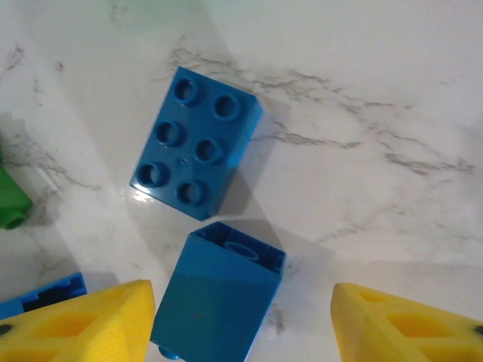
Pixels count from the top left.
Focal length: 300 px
(1) Determine whether the blue lego at (x=205, y=124) is wider than 10 mm.
Solution: yes
(2) Give the depth of the blue brick at (x=71, y=286) relative to the camera. [millimeters]
Solution: 128
(3) What depth does the camera see the blue lego at (x=205, y=124) at, in millimeters?
Solution: 103
